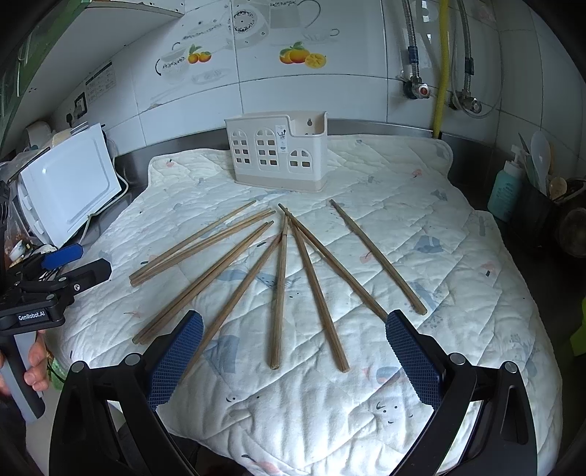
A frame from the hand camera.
lens-to-utensil holder at (280,154) distance ... 373 mm
deeper object, the spot at (281,266) vs the spot at (278,405) ... The spot at (281,266)
distance from camera to the spot at (471,237) ... 262 mm
depth to the chopsticks at (280,289) ... 230 mm
farther target (the spot at (404,321), the spot at (276,55)) ... The spot at (276,55)
real distance the chopsticks at (280,289) to the utensil holder at (280,154) ... 253 mm
